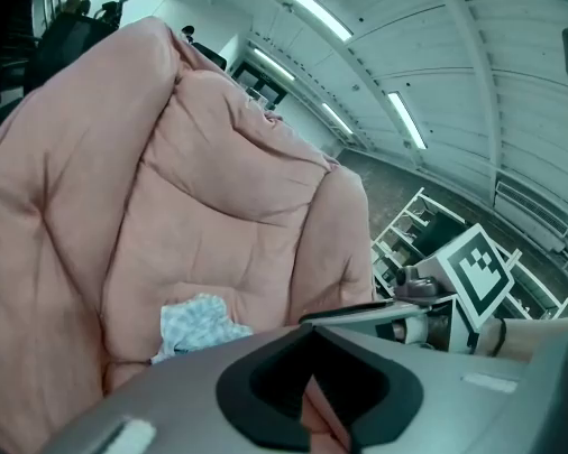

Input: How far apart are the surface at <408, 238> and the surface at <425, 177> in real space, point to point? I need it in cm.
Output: 182 centimeters
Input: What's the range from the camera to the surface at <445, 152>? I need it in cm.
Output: 232 centimeters
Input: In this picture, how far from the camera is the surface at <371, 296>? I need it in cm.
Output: 36 centimeters
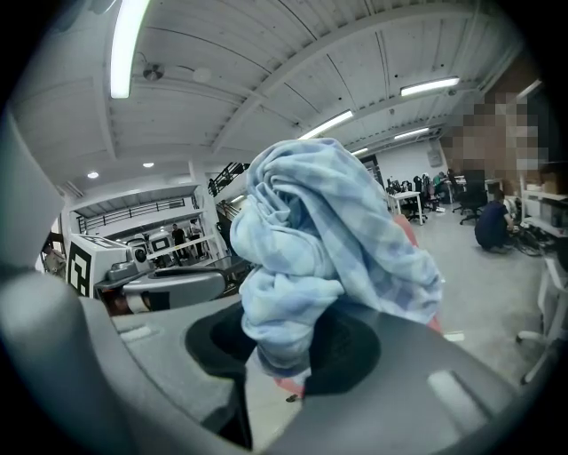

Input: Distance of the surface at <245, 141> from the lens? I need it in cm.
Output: 278 centimeters
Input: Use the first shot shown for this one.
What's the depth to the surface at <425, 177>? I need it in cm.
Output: 311 centimeters
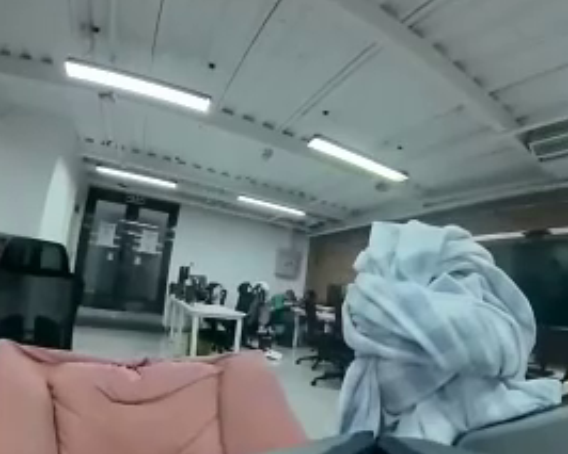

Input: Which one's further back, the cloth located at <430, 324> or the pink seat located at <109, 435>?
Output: The pink seat
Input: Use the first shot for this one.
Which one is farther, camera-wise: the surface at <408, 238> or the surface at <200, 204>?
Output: The surface at <408, 238>
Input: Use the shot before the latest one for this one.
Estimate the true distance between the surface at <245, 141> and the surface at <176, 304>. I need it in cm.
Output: 351 centimeters
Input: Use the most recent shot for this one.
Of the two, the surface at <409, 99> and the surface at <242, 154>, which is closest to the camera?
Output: The surface at <409, 99>
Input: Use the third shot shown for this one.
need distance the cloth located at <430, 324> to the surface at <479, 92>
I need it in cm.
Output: 290 centimeters
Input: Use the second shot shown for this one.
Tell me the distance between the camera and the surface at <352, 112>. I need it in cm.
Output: 181 centimeters
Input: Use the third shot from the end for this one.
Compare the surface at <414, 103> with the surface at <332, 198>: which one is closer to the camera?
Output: The surface at <332, 198>
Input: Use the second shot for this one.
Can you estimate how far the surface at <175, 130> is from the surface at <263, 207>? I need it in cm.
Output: 296 centimeters
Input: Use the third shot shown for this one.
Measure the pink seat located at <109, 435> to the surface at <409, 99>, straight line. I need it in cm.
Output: 311 centimeters
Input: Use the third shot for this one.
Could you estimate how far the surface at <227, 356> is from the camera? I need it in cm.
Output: 83 centimeters
